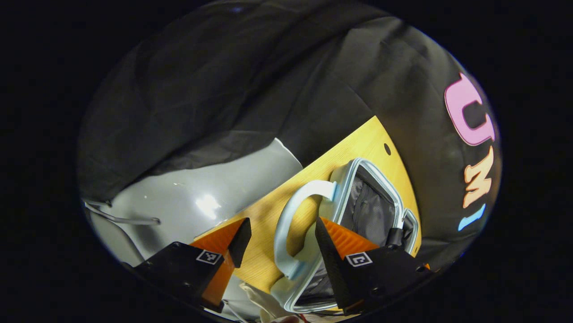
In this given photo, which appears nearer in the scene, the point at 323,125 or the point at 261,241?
the point at 261,241

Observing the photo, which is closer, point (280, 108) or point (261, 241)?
point (261, 241)

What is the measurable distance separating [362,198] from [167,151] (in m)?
0.732

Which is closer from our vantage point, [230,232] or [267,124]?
[230,232]

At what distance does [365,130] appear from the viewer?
409 millimetres

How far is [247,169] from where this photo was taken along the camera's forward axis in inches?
36.62

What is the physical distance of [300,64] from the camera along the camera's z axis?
0.422 m

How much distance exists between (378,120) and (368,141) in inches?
10.34

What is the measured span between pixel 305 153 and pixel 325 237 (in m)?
0.875

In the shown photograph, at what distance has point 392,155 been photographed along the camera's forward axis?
18.33 inches

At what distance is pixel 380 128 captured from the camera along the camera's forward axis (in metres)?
0.494

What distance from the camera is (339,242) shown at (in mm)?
88

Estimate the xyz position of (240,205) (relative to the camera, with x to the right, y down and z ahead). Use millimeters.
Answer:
(-283, 291, 820)

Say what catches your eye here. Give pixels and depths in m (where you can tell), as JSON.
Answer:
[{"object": "grey floor", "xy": [201, 197], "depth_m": 0.733}, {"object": "thin metal rod", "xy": [117, 220]}, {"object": "suitcase", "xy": [345, 197], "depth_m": 0.175}]

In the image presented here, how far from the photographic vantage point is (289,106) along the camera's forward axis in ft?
2.262

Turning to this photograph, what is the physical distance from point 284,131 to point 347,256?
91.9 cm

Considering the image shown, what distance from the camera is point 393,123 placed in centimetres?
47.4

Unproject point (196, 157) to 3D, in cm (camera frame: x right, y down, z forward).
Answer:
(-49.2, -4.0, 67.5)
